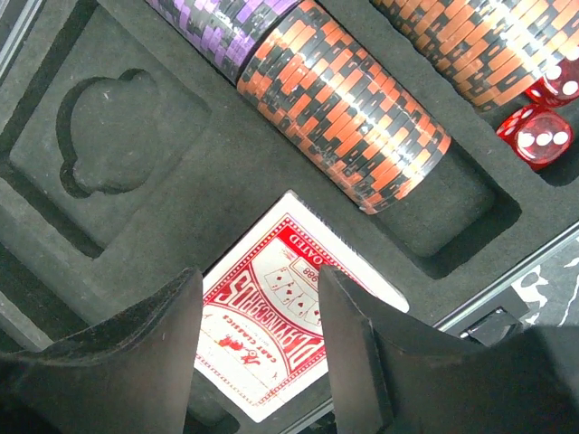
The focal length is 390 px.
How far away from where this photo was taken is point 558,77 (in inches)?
5.32

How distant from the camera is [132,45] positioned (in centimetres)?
15.6

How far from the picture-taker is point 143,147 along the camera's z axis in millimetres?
177

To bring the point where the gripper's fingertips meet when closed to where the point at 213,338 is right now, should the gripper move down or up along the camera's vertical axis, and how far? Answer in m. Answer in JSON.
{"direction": "down", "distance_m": 0.032}

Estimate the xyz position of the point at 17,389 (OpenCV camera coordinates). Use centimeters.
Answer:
(-2.9, 1.9, 4.0)

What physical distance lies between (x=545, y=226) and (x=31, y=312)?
9.22 inches

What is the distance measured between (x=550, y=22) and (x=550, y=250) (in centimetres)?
7.7

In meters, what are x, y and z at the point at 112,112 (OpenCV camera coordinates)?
(-0.081, -0.048, 0.175)

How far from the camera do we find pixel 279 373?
0.556ft

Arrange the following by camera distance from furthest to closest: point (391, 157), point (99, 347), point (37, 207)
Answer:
point (37, 207) > point (391, 157) > point (99, 347)

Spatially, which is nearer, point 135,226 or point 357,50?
point 357,50

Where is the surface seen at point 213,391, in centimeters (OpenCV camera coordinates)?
(-3.7, 8.5, 18.6)

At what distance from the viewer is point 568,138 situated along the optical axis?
139 millimetres

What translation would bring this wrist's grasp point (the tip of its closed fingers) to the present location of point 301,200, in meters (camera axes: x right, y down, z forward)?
(0.015, -0.027, 0.001)

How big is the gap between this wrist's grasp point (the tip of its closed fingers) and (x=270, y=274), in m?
0.009

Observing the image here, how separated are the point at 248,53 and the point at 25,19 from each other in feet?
0.316

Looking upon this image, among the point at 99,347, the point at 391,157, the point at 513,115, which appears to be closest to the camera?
the point at 99,347

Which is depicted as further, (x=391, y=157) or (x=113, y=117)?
(x=113, y=117)

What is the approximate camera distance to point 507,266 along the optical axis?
15.0 cm

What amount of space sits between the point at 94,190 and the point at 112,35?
7.1cm

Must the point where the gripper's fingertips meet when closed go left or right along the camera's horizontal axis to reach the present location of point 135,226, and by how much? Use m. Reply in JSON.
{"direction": "left", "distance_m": 0.055}

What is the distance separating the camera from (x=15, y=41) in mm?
150

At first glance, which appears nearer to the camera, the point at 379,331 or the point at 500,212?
the point at 379,331

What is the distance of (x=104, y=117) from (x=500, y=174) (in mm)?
166

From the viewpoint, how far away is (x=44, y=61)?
15.3 centimetres

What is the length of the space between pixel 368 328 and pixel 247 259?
7.9 centimetres

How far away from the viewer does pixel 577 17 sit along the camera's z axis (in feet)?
0.372
